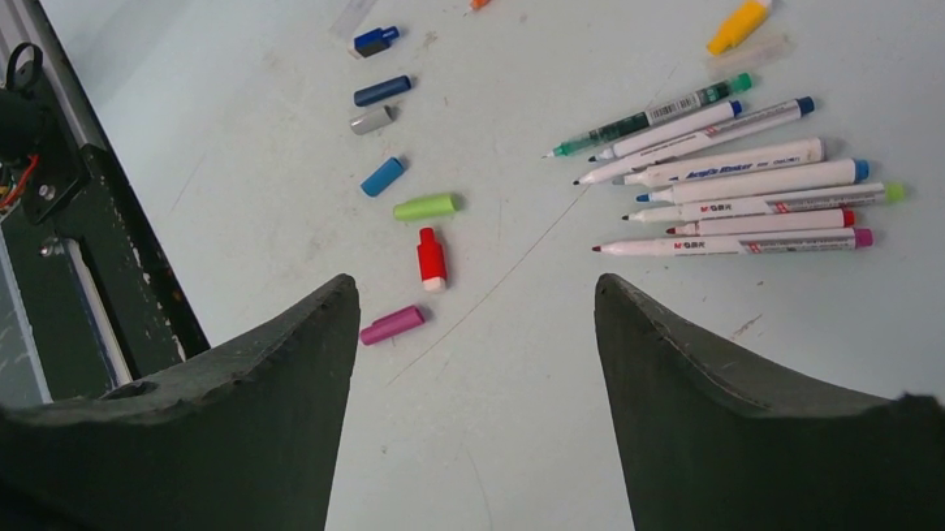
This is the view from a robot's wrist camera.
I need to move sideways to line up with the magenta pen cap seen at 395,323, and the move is 0.050 m left.
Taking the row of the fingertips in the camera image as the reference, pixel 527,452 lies below it.
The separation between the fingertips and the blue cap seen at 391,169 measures 0.241 m.
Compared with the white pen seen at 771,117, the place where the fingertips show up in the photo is lower.
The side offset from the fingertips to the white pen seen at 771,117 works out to 0.157 m right.
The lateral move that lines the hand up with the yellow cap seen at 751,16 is 0.155 m right.
